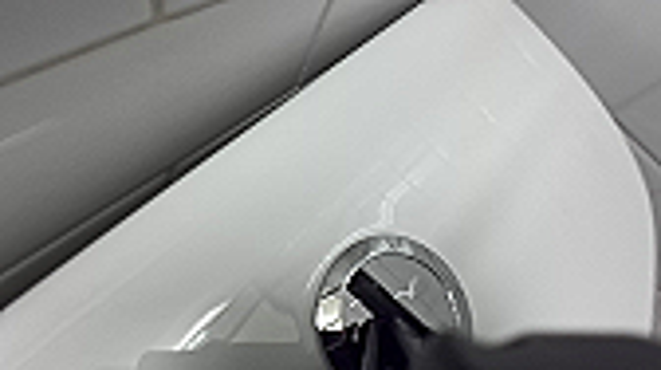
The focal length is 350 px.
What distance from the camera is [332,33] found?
0.185m

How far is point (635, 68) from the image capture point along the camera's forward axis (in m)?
0.252

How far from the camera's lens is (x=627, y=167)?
20.8cm

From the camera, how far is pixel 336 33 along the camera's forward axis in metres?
0.190

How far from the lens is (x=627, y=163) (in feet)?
0.686

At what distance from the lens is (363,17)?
19.9cm

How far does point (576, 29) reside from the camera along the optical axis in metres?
0.263

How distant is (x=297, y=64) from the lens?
0.182 meters

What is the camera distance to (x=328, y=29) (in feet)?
0.583
